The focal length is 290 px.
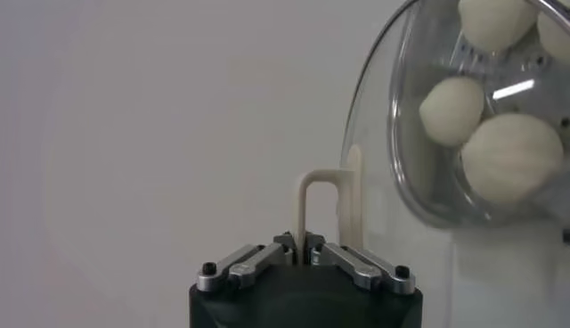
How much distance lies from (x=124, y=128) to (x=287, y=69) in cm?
33.8

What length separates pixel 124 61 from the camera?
0.573 m

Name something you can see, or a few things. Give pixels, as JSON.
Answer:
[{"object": "baozi", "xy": [508, 155]}, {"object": "glass", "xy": [392, 134]}]

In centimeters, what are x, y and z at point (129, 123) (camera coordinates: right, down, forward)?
(-30.6, -8.1, 56.8)

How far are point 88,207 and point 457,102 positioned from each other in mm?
626

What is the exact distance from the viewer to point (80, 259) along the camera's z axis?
0.547 meters

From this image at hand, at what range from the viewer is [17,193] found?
0.550 meters

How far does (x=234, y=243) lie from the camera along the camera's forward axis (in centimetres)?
55.2

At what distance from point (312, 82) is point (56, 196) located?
538 mm

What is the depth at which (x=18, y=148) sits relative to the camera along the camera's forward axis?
0.554 m

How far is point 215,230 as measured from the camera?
555 mm

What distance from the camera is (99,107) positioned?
22.30 inches

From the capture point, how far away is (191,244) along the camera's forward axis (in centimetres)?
55.1

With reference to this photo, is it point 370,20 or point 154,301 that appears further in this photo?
point 370,20

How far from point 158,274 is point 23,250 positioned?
0.256 m

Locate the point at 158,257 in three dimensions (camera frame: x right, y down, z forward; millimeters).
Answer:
(-240, 172, 548)
